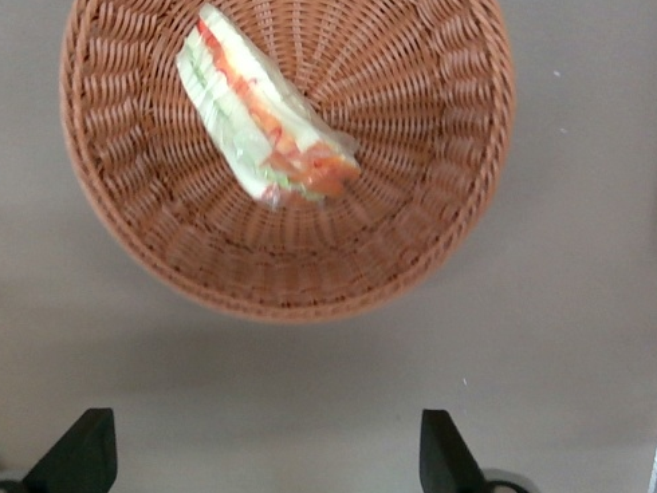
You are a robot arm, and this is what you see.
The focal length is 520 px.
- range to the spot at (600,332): 18.5 in
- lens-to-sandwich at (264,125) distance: 11.1 in
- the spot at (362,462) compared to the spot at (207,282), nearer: The spot at (207,282)
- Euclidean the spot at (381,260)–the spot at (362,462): 9.5 in
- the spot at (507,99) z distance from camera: 13.1 in
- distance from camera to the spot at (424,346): 18.5 in
